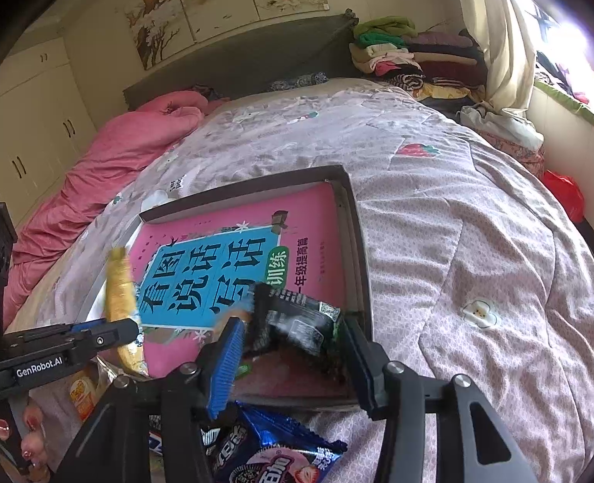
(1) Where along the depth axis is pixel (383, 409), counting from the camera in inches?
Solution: about 2.2 in
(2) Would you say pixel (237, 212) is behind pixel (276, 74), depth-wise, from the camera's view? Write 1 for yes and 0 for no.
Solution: 0
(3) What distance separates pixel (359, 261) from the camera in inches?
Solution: about 6.5 in
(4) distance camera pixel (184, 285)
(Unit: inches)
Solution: about 8.3 in
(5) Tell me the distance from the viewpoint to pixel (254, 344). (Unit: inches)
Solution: about 4.6 in
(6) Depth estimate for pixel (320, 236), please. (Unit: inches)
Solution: about 8.3 in
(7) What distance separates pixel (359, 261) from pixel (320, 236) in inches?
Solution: about 2.1 in
